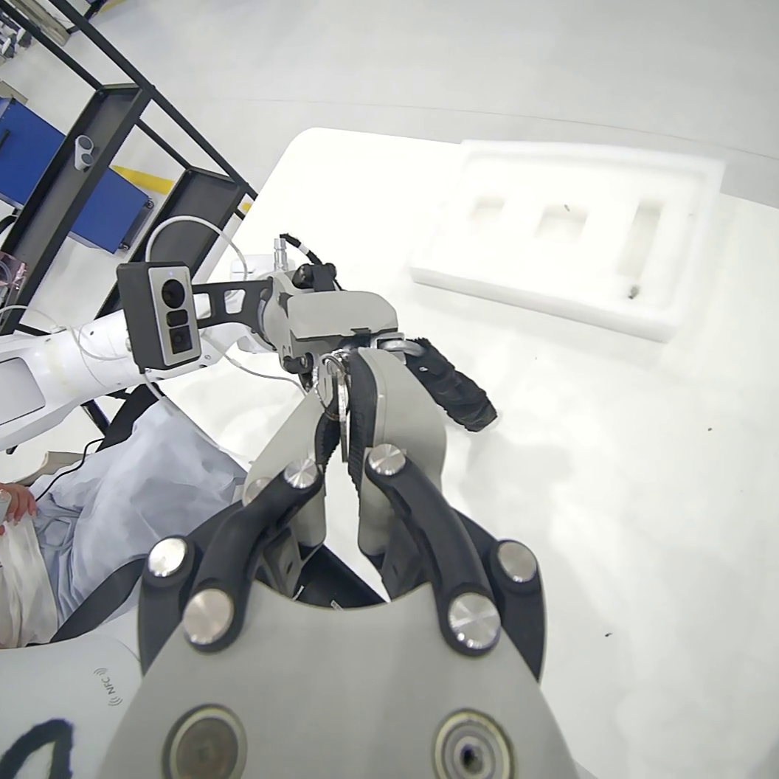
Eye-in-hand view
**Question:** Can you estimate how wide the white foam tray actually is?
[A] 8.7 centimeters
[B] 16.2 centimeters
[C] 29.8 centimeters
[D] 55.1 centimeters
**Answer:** C

